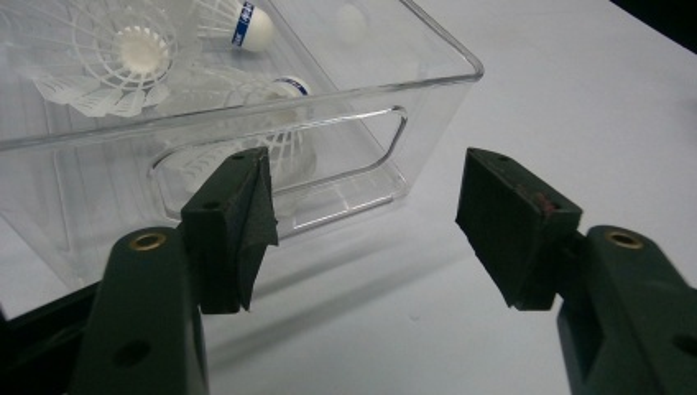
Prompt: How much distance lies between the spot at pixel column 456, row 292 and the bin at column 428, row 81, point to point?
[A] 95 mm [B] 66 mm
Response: [A]

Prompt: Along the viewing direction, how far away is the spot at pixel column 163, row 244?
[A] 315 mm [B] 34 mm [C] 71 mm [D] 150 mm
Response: [C]

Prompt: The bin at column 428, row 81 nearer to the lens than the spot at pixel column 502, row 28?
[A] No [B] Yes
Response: [B]

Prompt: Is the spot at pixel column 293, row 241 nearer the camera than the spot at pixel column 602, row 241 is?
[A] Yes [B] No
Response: [B]

